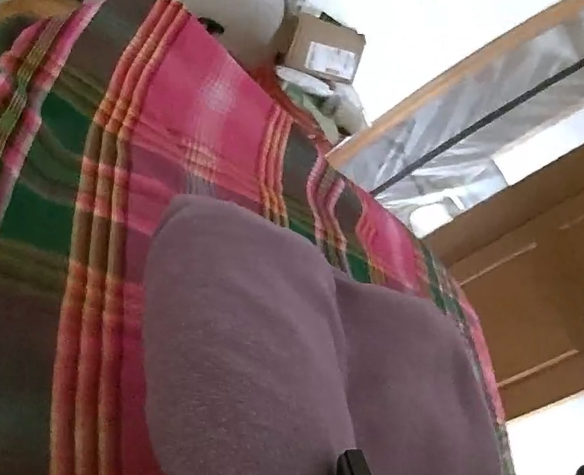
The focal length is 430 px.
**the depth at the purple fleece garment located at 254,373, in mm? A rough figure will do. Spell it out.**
one hundred seven millimetres

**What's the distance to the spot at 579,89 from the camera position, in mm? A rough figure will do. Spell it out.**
one thousand five hundred ten millimetres

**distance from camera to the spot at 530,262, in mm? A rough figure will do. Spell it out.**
one thousand five hundred fifty-one millimetres

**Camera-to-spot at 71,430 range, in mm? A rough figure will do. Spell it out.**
one hundred thirty-five millimetres

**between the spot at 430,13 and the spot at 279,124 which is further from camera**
the spot at 430,13

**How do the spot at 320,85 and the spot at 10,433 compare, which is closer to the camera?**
the spot at 10,433

